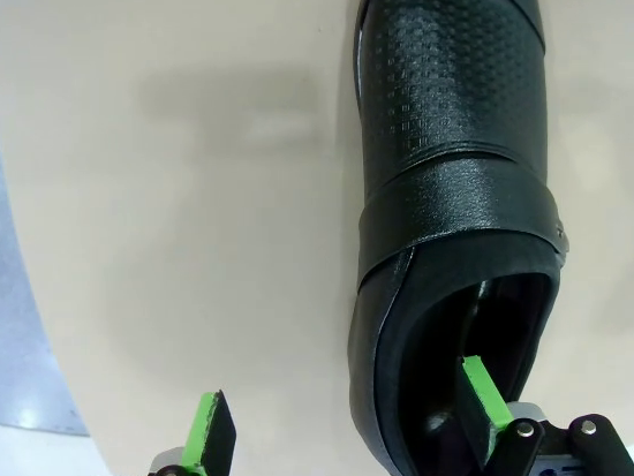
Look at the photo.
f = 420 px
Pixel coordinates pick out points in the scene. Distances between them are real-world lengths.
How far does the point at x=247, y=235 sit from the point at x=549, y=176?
16.3 centimetres
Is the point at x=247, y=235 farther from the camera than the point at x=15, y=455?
no
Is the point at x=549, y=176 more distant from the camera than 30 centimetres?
no
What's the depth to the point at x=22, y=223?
18.6 centimetres
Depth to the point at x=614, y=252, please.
22.2 centimetres
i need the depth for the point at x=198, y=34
16.5 centimetres
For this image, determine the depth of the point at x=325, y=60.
17.4 centimetres
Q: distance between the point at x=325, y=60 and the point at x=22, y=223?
17.6 centimetres
